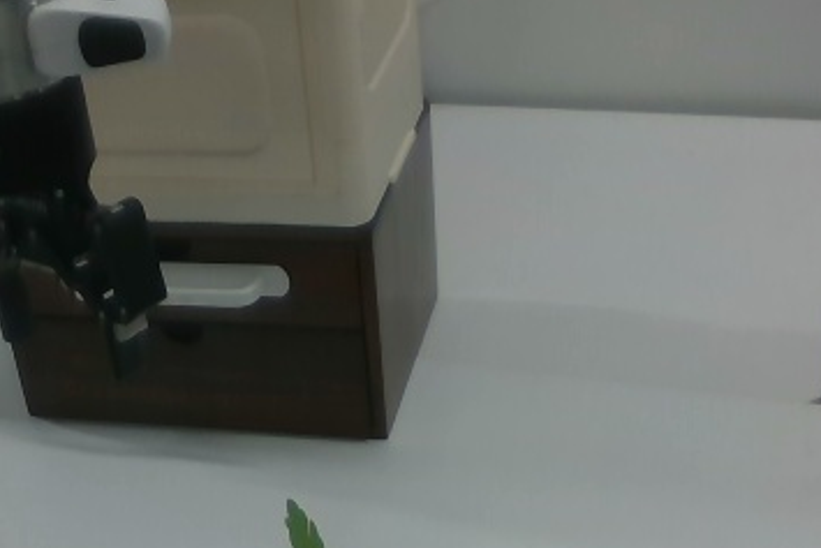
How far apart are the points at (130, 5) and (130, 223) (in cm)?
10.8
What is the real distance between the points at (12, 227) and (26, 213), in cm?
1.4
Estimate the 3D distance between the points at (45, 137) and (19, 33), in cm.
5.6
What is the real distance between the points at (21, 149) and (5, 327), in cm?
14.6
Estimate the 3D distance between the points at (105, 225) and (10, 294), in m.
0.129
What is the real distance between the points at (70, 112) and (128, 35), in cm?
5.3
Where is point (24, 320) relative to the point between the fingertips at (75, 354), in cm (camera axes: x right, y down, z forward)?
-3.3, -2.1, 2.3
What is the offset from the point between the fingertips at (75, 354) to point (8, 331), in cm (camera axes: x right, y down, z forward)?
-4.1, -1.4, 1.6
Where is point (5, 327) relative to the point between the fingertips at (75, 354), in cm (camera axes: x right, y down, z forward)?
-4.2, -1.7, 1.5
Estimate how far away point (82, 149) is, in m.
0.730
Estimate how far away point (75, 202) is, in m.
0.732
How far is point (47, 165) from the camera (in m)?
0.717
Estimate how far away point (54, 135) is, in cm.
71.4
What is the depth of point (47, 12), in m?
0.676
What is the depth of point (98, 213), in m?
0.725
